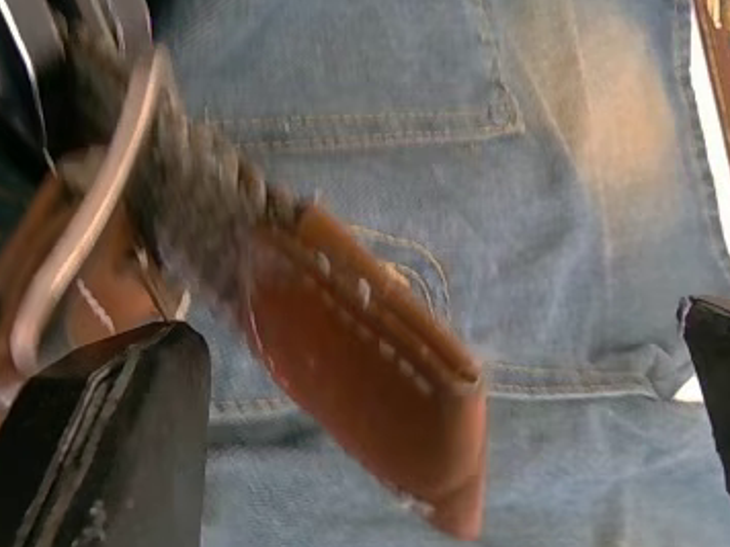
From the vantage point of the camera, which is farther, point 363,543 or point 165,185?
point 363,543

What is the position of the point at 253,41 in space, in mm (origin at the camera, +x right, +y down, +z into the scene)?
(-27, -56, 199)

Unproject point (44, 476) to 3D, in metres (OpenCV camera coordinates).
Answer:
(-0.026, 0.016, 0.064)

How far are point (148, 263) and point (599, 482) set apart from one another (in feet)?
0.722

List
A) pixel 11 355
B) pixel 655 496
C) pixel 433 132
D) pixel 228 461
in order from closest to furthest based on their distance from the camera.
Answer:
pixel 11 355, pixel 228 461, pixel 433 132, pixel 655 496

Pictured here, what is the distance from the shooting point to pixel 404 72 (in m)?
0.249

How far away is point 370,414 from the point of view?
100 millimetres

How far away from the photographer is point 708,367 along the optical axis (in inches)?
3.83

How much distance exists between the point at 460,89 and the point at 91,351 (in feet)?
0.685

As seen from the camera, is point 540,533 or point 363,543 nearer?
point 363,543

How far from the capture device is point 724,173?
0.489m

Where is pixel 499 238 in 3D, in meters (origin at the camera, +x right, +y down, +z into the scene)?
(0.045, -0.012, 0.272)

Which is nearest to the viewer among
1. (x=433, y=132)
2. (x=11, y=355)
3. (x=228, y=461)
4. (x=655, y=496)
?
(x=11, y=355)

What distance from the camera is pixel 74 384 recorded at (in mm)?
75

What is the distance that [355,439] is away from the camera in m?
0.103

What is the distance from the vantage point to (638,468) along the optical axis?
1.002 ft

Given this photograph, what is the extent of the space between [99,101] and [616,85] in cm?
30.5

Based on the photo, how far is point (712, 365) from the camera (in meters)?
0.097

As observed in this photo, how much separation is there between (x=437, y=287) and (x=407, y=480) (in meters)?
0.146

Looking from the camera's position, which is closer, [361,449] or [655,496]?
[361,449]

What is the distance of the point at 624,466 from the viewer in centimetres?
29.7

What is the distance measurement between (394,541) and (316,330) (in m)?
0.126
